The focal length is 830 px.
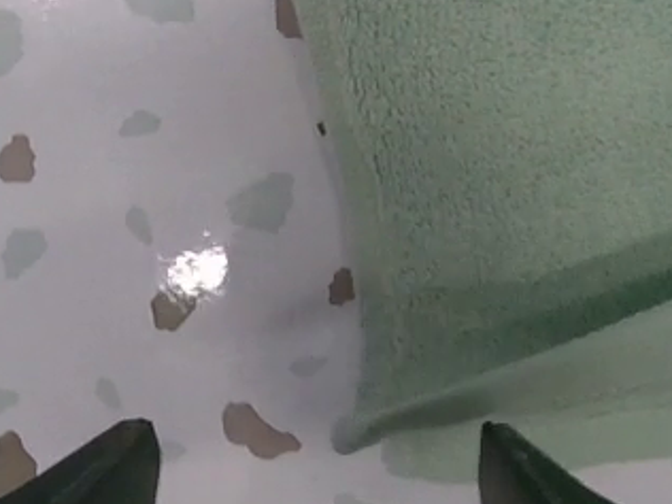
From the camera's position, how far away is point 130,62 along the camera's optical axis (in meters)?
0.166

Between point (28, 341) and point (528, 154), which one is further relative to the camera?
point (28, 341)

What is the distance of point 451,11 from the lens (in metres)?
0.157

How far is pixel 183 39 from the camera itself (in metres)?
0.164

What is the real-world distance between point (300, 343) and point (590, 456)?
2.81 inches

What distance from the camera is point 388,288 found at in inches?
6.98

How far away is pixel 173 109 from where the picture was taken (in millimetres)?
169

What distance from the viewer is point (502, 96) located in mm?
161

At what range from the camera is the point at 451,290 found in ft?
0.577

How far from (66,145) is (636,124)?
11.4 cm

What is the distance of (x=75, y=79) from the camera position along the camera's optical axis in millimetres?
169

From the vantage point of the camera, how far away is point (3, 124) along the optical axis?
0.173 metres

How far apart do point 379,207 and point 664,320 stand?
0.214ft

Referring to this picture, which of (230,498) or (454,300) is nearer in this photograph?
(454,300)

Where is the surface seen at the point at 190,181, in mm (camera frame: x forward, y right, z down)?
(173, -30, -14)

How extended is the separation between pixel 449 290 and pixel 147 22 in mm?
81

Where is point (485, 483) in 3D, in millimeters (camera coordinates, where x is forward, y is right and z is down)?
(137, 25, 39)

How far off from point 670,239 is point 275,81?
86mm

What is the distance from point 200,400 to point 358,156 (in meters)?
0.068

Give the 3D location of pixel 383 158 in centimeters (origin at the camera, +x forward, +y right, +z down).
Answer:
(16.8, 1.0, -1.9)
